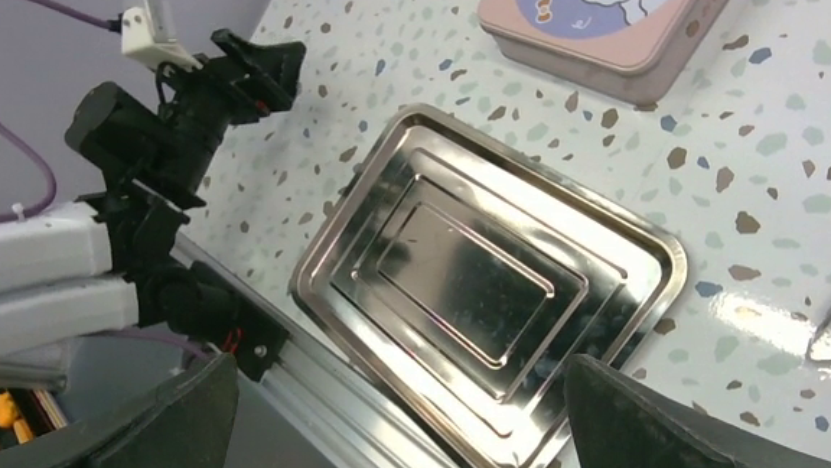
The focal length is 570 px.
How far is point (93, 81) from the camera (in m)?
0.726
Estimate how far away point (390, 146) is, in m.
0.616
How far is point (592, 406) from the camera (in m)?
0.129
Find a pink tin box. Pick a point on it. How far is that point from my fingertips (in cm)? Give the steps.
Where the fingertips would meet: pixel (400, 367), depth: about 14.9 cm
Pink tin box: pixel (610, 16), depth: about 45.2 cm
Forward = object depth - fingertip depth = 45.2 - 14.9 = 30.3 cm
Right of the fingertips: about 16.7 cm
Down from the fingertips: about -24.5 cm
Total distance = sqrt(forward^2 + right^2 + down^2) = sqrt(30.3^2 + 16.7^2 + (-24.5)^2) = 42.4 cm
